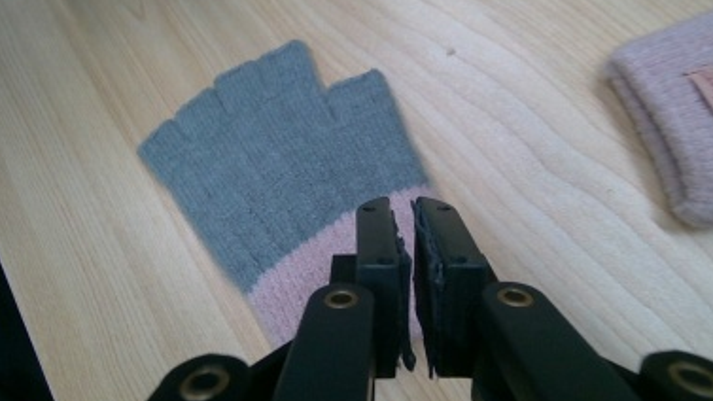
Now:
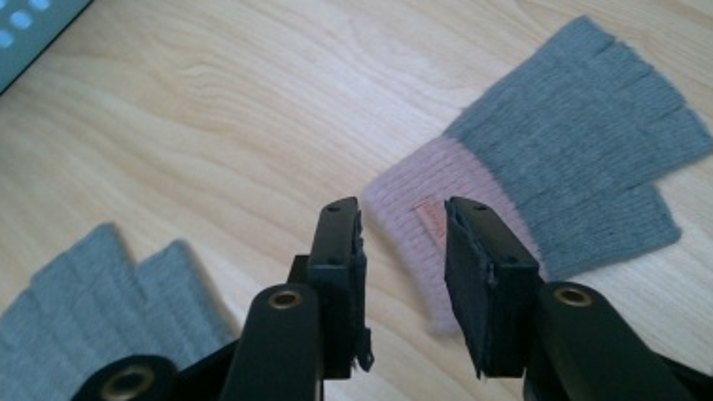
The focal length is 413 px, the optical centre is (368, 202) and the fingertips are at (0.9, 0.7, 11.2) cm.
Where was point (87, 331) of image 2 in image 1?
[272, 135]
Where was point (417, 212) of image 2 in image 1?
[690, 78]
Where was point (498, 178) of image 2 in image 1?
out of view
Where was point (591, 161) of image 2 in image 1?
out of view
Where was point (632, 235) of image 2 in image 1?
out of view
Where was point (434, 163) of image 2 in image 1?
out of view
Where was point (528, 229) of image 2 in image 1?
out of view
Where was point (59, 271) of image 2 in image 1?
[246, 76]
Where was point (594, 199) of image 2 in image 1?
out of view
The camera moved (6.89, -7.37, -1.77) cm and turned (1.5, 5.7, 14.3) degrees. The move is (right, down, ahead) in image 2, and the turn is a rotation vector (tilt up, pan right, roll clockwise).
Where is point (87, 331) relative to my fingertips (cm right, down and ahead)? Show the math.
Same point in image 1: (272, 135)
Lens distortion: small
Corrected for the turn = (272, 135) rotated by (-1.5, -5.7, -14.3) degrees = (216, 176)
Parallax in y = 176 - 331 = -155 px
Pixels from centre = 176 - 202 = -26 px
Depth = (focal length * move down - pixels from centre * move ahead) / parallax = (413 * (-7.37) - (-26) * (-1.77)) / (-155) = (-3043.81 - 46.02) / (-155) = -3089.83 / (-155) = 19.9 cm
Right of the camera: about -13.7 cm
Down from the camera: about 6.3 cm
Offset = (right, down, depth) - fingertips = (-13.7, 6.3, 19.9) - (0.9, 0.7, 11.2) = (-14.6, 5.6, 8.7) cm
Is that point where the fingertips would close? no
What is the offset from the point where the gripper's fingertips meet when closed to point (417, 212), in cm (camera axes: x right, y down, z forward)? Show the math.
Same point in image 1: (690, 78)
Lens distortion: small
Corrected for the turn = (690, 78) rotated by (-1.5, -5.7, -14.3) degrees = (591, 32)
Parallax in y = 32 - 212 = -180 px
Pixels from centre = 32 - 202 = -170 px
Depth = (focal length * move down - pixels from centre * move ahead) / parallax = (413 * (-7.37) - (-170) * (-1.77)) / (-180) = (-3043.81 - 300.9) / (-180) = -3344.71 / (-180) = 18.6 cm
Right of the camera = (x - centre x) * depth / focal length = (417 - 368) * 18.6 / 413 = 2.2 cm
Down from the camera = (y - centre y) * depth / focal length = (212 - 202) * 18.6 / 413 = 0.5 cm
Offset = (right, down, depth) - fingertips = (2.2, 0.5, 18.6) - (0.9, 0.7, 11.2) = (1.3, -0.2, 7.4) cm
Is that point where the fingertips would close? no
